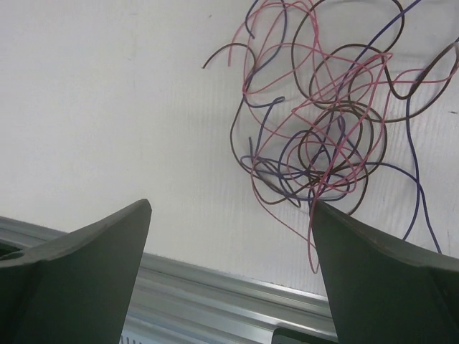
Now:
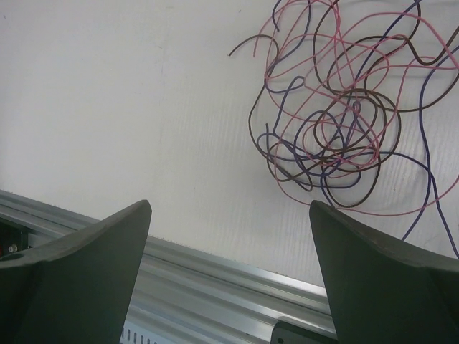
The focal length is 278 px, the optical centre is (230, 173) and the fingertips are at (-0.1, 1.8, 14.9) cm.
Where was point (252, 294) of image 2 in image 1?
[248, 302]
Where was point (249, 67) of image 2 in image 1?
[225, 77]
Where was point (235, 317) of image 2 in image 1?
[234, 325]
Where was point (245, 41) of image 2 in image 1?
[219, 51]
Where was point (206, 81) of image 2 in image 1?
[182, 94]
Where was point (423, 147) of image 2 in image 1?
[411, 157]
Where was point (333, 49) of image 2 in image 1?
[312, 59]
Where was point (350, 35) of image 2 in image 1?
[329, 44]
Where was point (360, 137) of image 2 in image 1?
[346, 149]
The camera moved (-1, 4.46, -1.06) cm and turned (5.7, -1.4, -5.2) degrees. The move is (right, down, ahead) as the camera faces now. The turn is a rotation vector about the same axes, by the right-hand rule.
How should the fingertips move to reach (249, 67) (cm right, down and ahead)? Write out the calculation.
Match in image 1: (225, 77)
Lens distortion: small
With the camera's turn undone = (225, 77) rotated by (-5.7, 1.4, 5.2) degrees = (239, 107)
Disparity in y = 107 − 67 = 40 px
Pixels from centre = 107 − 173 = -66 px
Depth = (focal length × move down − pixels from centre × move ahead) ÷ disparity = (278 × 4.46 − (-66) × (-1.06)) ÷ 40 = (1239.88 − 69.96) ÷ 40 = 1169.92 ÷ 40 = 29.2 cm
Right of the camera = (x − centre x) × depth ÷ focal length = (249 − 230) × 29.2 ÷ 278 = 2.0 cm
Down from the camera = (y − centre y) × depth ÷ focal length = (67 − 173) × 29.2 ÷ 278 = -11.1 cm
Offset = (right, down, depth) − fingertips = (2.0, -11.1, 29.2) − (-0.1, 1.8, 14.9) = (2.1, -12.9, 14.3) cm
Between the fingers? no
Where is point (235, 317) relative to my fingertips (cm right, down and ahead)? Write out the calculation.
Match in image 1: (234, 325)
Lens distortion: small
With the camera's turn undone = (234, 325) rotated by (-5.7, 1.4, 5.2) degrees = (225, 363)
Disparity in y = 363 − 317 = 46 px
Pixels from centre = 363 − 173 = 190 px
Depth = (focal length × move down − pixels from centre × move ahead) ÷ disparity = (278 × 4.46 − 190 × (-1.06)) ÷ 46 = (1239.88 − (-201.4)) ÷ 46 = 1441.28 ÷ 46 = 31.3 cm
Right of the camera ≈ 0.6 cm
Down from the camera ≈ 16.5 cm
Offset = (right, down, depth) − fingertips = (0.6, 16.5, 31.3) − (-0.1, 1.8, 14.9) = (0.7, 14.7, 16.4) cm
Between the fingers? no
